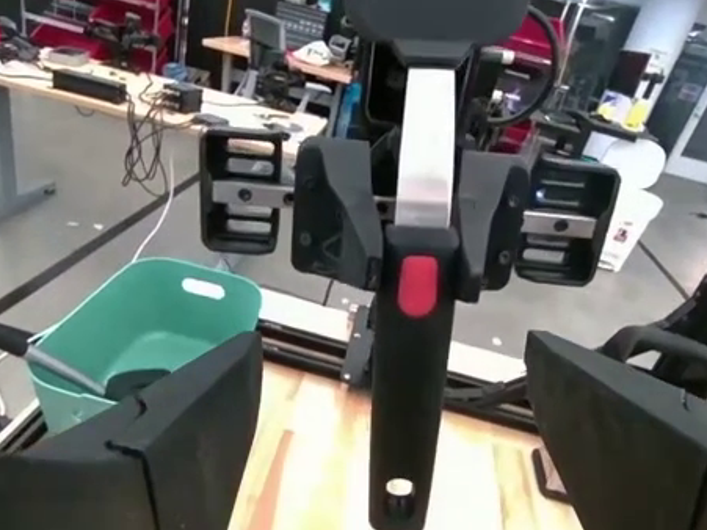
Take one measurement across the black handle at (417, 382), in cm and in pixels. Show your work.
Actual size ≈ 2.4 cm
Opposite edges: (373, 379), (444, 384)
Size in pixels = √((444 − 373)² + (384 − 379)²) = 71 px
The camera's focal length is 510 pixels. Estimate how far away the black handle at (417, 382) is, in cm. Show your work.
Depth = focal length × actual size / size in pixels = 510 × 2.4 / 71 = 17.2 cm
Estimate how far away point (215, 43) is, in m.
3.885
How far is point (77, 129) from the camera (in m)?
3.781
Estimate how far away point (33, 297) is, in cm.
207.6
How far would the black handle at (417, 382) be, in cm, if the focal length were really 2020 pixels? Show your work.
Depth = focal length × actual size / size in pixels = 2020 × 2.4 / 71 = 68.3 cm
